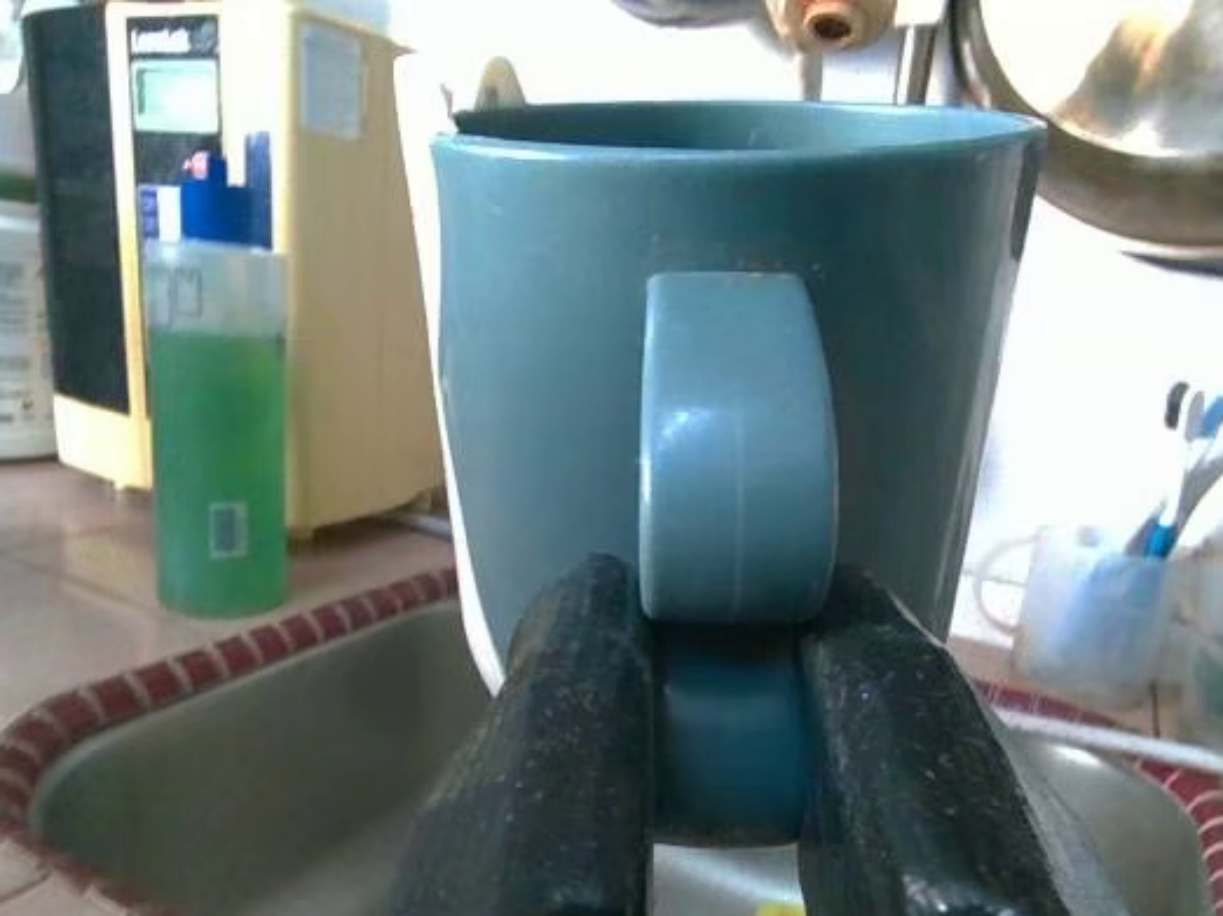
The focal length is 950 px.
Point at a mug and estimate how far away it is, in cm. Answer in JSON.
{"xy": [783, 275], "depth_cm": 9.4}
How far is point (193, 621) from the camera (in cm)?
44.6
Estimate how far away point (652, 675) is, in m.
0.082
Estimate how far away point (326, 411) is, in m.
0.526
